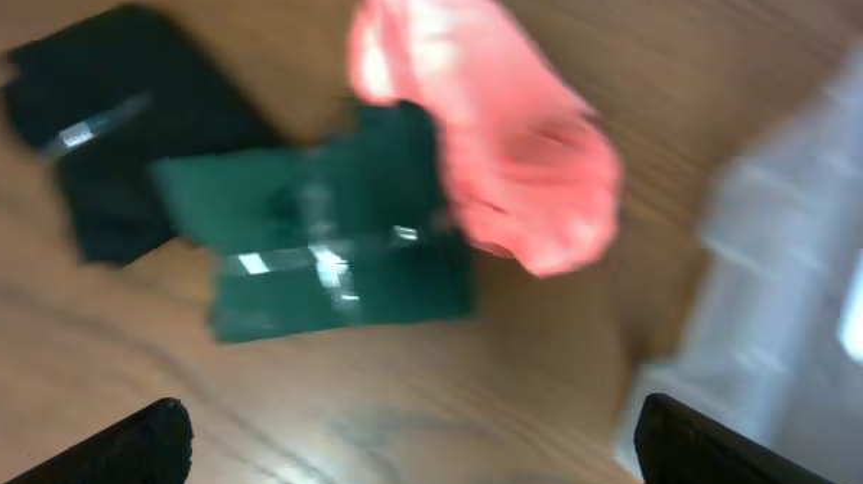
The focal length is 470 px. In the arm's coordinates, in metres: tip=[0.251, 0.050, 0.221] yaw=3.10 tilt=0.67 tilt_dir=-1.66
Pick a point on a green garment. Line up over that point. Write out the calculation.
Green garment: at (234, 194)
Spot straight below the gripper: (389, 374)
Error right in the picture: about -0.091 m
Error up in the picture: about 0.103 m
Picture right, in the arm's axes = (cos(yaw), sin(yaw)) = (cos(3.10), sin(3.10)) = (-0.999, 0.042)
Picture up, in the arm's axes = (-sin(yaw), cos(yaw)) = (-0.042, -0.999)
Move = error right * picture right + error up * picture up = -0.091 * (-0.999, 0.042) + 0.103 * (-0.042, -0.999) = (0.087, -0.107) m
New position = tip + move = (0.251, 0.050) + (0.087, -0.107) = (0.338, -0.057) m
Length of the move = sqrt(0.087^2 + (-0.107)^2) = 0.138 m
Lined up before moving (within 0.02 m)? 0.138 >= 0.02, so no
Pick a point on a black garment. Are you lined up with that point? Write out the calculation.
Black garment: at (119, 72)
Spot straight below the gripper: (389, 374)
Error right in the picture: about -0.191 m
Error up in the picture: about 0.202 m
Picture right, in the arm's axes = (cos(yaw), sin(yaw)) = (cos(3.10), sin(3.10)) = (-0.999, 0.042)
Picture up, in the arm's axes = (-sin(yaw), cos(yaw)) = (-0.042, -0.999)
Move = error right * picture right + error up * picture up = -0.191 * (-0.999, 0.042) + 0.202 * (-0.042, -0.999) = (0.182, -0.210) m
New position = tip + move = (0.251, 0.050) + (0.182, -0.210) = (0.433, -0.160) m
Length of the move = sqrt(0.182^2 + (-0.210)^2) = 0.278 m
Lined up (within 0.02 m)? 0.278 >= 0.02, so no
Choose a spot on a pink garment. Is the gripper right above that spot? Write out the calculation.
Pink garment: at (444, 54)
Spot straight below the gripper: (389, 374)
Error right in the picture: about 0.032 m
Error up in the picture: about 0.209 m
Picture right, in the arm's axes = (cos(yaw), sin(yaw)) = (cos(3.10), sin(3.10)) = (-0.999, 0.042)
Picture up, in the arm's axes = (-sin(yaw), cos(yaw)) = (-0.042, -0.999)
Move = error right * picture right + error up * picture up = 0.032 * (-0.999, 0.042) + 0.209 * (-0.042, -0.999) = (-0.041, -0.207) m
New position = tip + move = (0.251, 0.050) + (-0.041, -0.207) = (0.210, -0.157) m
Length of the move = sqrt((-0.041)^2 + (-0.207)^2) = 0.211 m
Lined up (within 0.02 m)? 0.211 >= 0.02, so no
